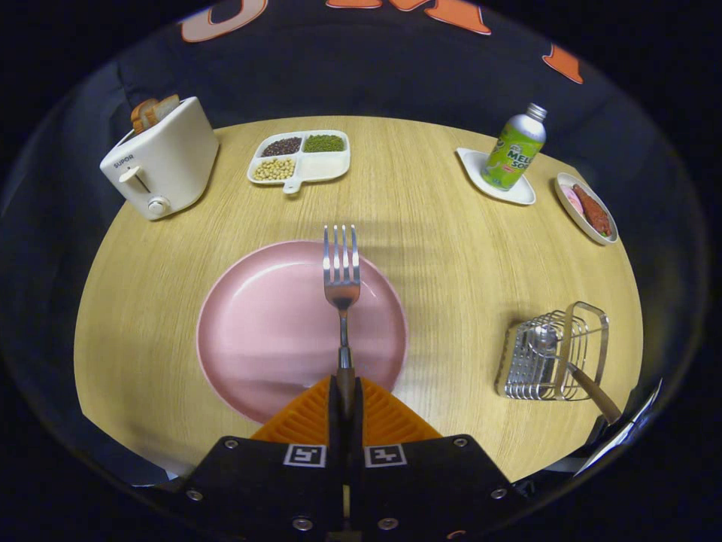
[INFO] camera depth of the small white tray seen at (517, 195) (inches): 13.7
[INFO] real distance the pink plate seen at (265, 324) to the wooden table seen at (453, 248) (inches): 9.6
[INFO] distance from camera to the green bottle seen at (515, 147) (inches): 10.3
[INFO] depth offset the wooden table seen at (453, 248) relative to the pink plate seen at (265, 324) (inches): 2.2
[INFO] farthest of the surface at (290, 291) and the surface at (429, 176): surface at (429, 176)
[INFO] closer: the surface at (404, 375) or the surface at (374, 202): surface at (404, 375)
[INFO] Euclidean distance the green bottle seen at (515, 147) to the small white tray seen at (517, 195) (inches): 4.4
